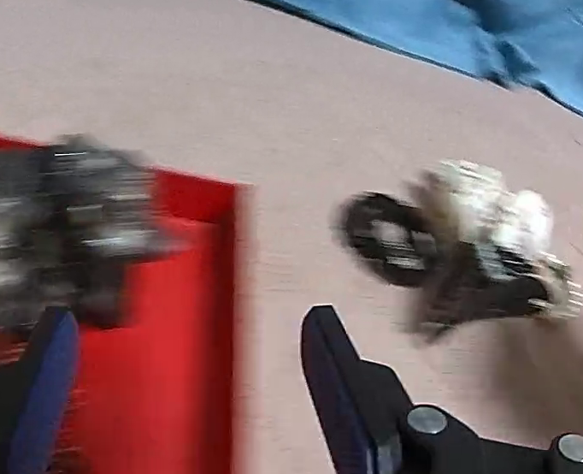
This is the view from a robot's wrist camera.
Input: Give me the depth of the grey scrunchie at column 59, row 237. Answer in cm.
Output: 20.0 cm.
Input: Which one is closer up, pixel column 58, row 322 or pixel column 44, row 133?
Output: Pixel column 58, row 322.
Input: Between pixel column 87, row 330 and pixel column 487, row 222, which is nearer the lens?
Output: Pixel column 87, row 330.
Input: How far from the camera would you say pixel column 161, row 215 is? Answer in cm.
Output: 27.8 cm.
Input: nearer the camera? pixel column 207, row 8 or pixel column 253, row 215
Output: Pixel column 253, row 215.
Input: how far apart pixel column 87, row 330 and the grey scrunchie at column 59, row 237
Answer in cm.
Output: 4.9 cm.
